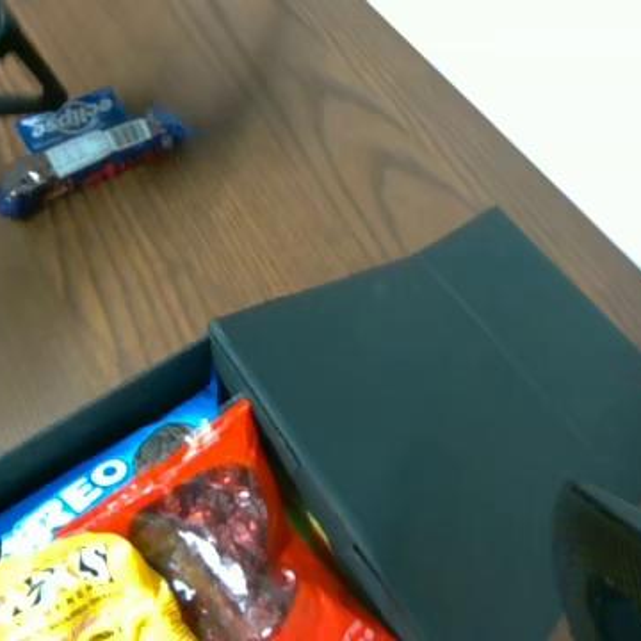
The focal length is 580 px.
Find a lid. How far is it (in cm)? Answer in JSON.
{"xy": [454, 390], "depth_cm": 33.4}
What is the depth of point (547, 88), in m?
0.406
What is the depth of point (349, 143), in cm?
44.3
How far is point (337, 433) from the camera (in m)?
0.279
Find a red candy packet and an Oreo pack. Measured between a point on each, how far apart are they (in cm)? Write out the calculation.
Red candy packet: pixel (198, 513), depth ~ 26.7 cm
Oreo pack: pixel (27, 524), depth ~ 28.0 cm
Gap across the image ~ 8.5 cm
Depth gap = 28.0 - 26.7 = 1.3 cm
Distance = sqrt(gap across the image**2 + depth gap**2) = sqrt(8.5**2 + 1.3**2) = 8.6 cm
